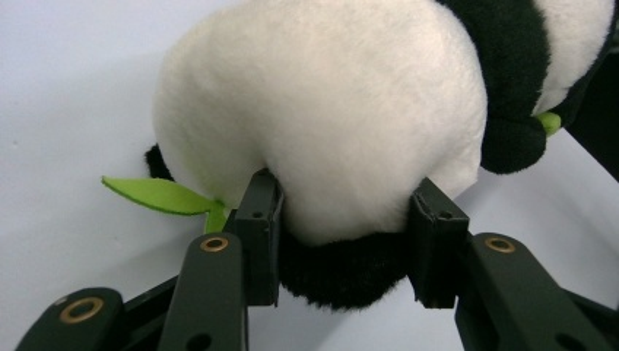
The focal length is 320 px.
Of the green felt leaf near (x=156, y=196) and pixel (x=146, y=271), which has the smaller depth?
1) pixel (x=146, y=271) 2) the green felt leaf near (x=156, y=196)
2

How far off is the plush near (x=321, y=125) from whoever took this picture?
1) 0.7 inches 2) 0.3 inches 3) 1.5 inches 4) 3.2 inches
4

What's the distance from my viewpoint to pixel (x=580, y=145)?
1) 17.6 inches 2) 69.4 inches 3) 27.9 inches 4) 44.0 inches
1

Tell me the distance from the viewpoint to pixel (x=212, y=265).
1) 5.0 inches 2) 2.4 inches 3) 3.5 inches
2

